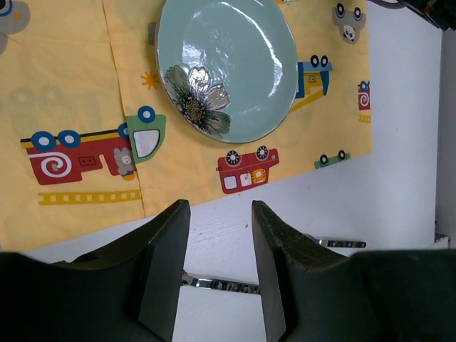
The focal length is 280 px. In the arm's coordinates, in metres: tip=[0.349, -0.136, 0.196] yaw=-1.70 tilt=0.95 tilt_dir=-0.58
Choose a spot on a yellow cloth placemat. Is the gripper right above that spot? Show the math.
Yellow cloth placemat: pixel (78, 64)
Where the gripper would land: (139, 181)
Error right in the image ≈ -0.055 m
Error up in the image ≈ 0.115 m
Image right, in the arm's axes = (cos(yaw), sin(yaw)) = (cos(-1.70), sin(-1.70)) = (-0.129, -0.992)
Image up, in the arm's axes = (-sin(yaw), cos(yaw)) = (0.992, -0.129)
Move = error right · image right + error up · image up = -0.055 · (-0.129, -0.992) + 0.115 · (0.992, -0.129) = (0.121, 0.040) m
New position = tip + move = (0.349, -0.136) + (0.121, 0.040) = (0.470, -0.096) m
Distance to move = √(0.121² + 0.040²) = 0.127 m
Lined up (within 0.02 m)? 0.127 ≥ 0.02, so no
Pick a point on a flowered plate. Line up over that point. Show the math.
Flowered plate: pixel (226, 58)
Where the gripper would land: (139, 181)
Error right in the image ≈ 0.105 m
Error up in the image ≈ 0.145 m
Image right, in the arm's axes = (cos(yaw), sin(yaw)) = (cos(-1.70), sin(-1.70)) = (-0.129, -0.992)
Image up, in the arm's axes = (-sin(yaw), cos(yaw)) = (0.992, -0.129)
Move = error right · image right + error up · image up = 0.105 · (-0.129, -0.992) + 0.145 · (0.992, -0.129) = (0.130, -0.123) m
New position = tip + move = (0.349, -0.136) + (0.130, -0.123) = (0.479, -0.259) m
Distance to move = √(0.130² + (-0.123)²) = 0.179 m
Lined up to begin with (within 0.02 m)? 0.179 ≥ 0.02, so no
